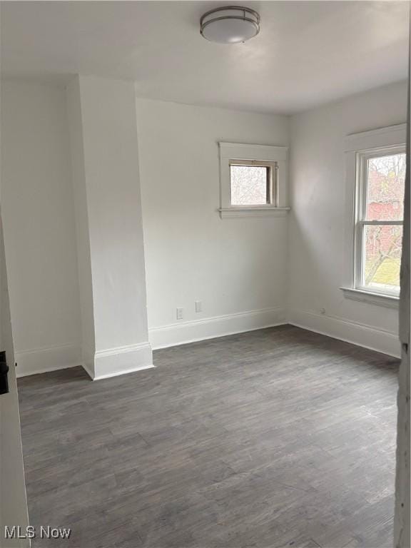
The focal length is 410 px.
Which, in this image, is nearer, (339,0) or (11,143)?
(339,0)

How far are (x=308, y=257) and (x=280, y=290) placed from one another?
59 centimetres

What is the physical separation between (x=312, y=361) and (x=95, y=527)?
8.49ft

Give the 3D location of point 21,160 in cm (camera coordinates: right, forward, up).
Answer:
(-161, 358, 99)

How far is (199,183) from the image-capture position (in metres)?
4.52

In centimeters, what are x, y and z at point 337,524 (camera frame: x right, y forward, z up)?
(61, 190, -115)

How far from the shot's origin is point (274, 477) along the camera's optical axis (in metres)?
2.25

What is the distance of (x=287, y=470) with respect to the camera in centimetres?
231

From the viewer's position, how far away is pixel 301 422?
111 inches

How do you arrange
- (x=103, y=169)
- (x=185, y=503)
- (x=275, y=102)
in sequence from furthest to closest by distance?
(x=275, y=102) → (x=103, y=169) → (x=185, y=503)

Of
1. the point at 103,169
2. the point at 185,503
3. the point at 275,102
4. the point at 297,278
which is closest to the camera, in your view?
the point at 185,503

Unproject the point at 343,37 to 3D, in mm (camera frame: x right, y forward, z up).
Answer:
(900, 2684, 1543)

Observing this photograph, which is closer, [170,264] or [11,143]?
[11,143]

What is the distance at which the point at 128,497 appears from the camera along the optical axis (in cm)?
212

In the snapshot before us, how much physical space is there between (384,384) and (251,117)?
3205 millimetres

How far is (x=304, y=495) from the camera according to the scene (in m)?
2.10

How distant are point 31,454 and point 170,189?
2798 mm

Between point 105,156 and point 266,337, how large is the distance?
104 inches

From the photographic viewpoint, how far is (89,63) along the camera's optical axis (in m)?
3.08

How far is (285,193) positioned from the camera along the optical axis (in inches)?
202

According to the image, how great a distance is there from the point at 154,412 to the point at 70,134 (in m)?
2.53

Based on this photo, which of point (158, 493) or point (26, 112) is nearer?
point (158, 493)

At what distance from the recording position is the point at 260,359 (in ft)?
13.3
